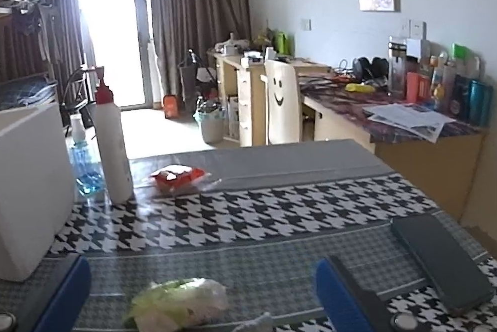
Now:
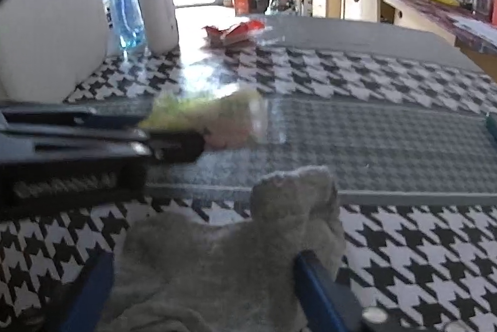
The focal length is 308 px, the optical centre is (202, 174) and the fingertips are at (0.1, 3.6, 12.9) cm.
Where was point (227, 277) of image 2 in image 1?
out of view
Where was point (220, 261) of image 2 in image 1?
out of view
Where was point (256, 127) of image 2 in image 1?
[218, 303]
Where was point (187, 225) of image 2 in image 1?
out of view
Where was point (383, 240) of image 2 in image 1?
out of view
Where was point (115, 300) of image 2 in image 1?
out of view
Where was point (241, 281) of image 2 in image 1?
out of view
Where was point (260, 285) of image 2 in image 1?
out of view
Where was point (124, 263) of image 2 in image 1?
out of view
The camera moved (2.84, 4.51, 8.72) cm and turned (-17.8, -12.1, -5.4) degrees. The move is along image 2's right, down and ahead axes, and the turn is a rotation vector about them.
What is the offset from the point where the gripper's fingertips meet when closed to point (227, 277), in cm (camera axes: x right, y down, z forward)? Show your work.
Same point in image 1: out of view, so can't triangulate
Estimated depth ≈ 12.8 cm
Right of the camera ≈ 1.1 cm
Down from the camera ≈ 4.5 cm
From the fingertips = (right, down, depth) - fingertips = (1.1, 4.5, 12.8) - (0.1, 3.6, 12.9) = (1.0, 0.9, -0.1) cm
Between the fingers? yes
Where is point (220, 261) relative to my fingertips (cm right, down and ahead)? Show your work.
Same point in image 1: out of view, so can't triangulate
Estimated depth ≈ 13.3 cm
Right of the camera = (x - centre x) × depth / focal length = (220 - 202) × 13.3 / 308 = 0.8 cm
Down from the camera = (y - centre y) × depth / focal length = (261 - 174) × 13.3 / 308 = 3.8 cm
From the fingertips = (right, down, depth) - fingertips = (0.8, 3.8, 13.3) - (0.1, 3.6, 12.9) = (0.7, 0.2, 0.4) cm
Between the fingers? yes
